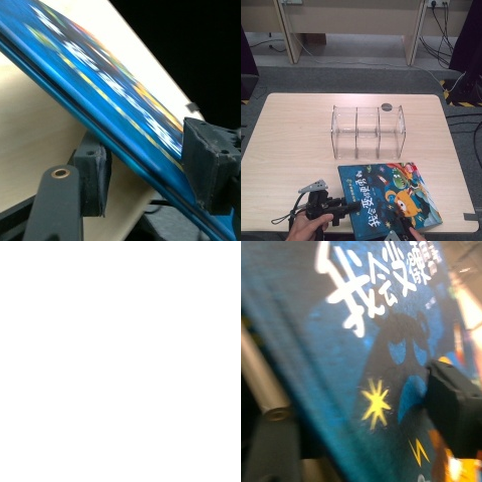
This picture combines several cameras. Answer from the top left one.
Give the range difference of point (238,119) relative to point (95,84). [inches]
Roughly 25.3 inches farther from the camera.
Compute the norm of the vector from point (238,119) to point (218,159). [inches]
It's about 30.6 inches.
point (29,84) vs point (23,31), which is further away
I think point (29,84).
How far into the scene is point (218,159), counting from the camera in inches?
Roughly 2.7 inches.
Please verify whether the lens is less than 43 inches from point (218,86). Return a boolean.
true
I want to know how far point (42,58) is from the camera. [inches]
3.1 inches, roughly.
What's the as-the-crow-flies distance from point (42,58) to point (29,84) in inches?
roughly 6.3 inches
